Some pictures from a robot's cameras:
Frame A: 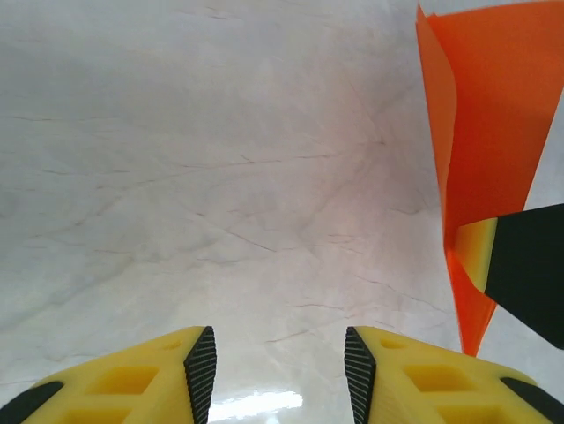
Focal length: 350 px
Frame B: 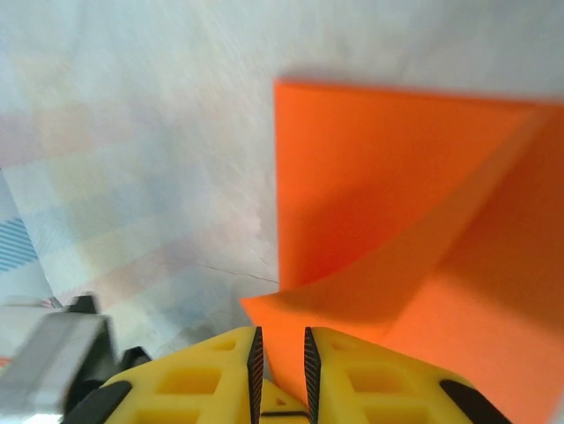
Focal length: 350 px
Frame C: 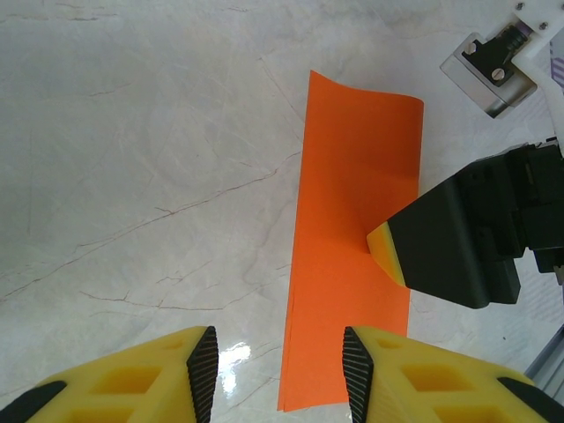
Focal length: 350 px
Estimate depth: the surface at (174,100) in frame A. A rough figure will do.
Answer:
The surface at (174,100) in frame A is at a depth of 18 cm.
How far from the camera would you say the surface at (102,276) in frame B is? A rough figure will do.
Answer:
The z-distance from the camera to the surface at (102,276) in frame B is 35 cm.
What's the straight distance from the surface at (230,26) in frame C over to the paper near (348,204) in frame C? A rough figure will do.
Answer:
The distance from the surface at (230,26) in frame C to the paper near (348,204) in frame C is 12 cm.
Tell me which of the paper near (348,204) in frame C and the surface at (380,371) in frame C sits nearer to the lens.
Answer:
In the comparison between the paper near (348,204) in frame C and the surface at (380,371) in frame C, the closer to the camera is the surface at (380,371) in frame C.
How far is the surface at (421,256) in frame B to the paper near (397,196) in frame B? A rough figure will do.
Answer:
Between the surface at (421,256) in frame B and the paper near (397,196) in frame B, the distance is 2 cm.
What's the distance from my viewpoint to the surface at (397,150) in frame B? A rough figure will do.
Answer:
The distance between the lens and the surface at (397,150) in frame B is 9 cm.
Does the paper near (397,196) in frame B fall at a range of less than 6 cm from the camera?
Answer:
No
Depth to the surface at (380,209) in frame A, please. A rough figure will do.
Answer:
Seen from the camera, the surface at (380,209) in frame A lies at a depth of 23 cm.
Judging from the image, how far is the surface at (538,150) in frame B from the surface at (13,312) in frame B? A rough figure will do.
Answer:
The 3D distance between the surface at (538,150) in frame B and the surface at (13,312) in frame B comes to 18 cm.
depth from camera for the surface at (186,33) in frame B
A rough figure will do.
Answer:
The image puts the surface at (186,33) in frame B at a depth of 13 cm.
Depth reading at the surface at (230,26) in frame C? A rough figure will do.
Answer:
The scene depth at the surface at (230,26) in frame C is 17 cm.
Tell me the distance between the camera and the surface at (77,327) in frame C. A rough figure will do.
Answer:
The surface at (77,327) in frame C appears at a camera distance of 13 cm.
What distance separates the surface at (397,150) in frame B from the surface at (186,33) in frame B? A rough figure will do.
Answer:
The straight-line distance between the surface at (397,150) in frame B and the surface at (186,33) in frame B is 10 cm.
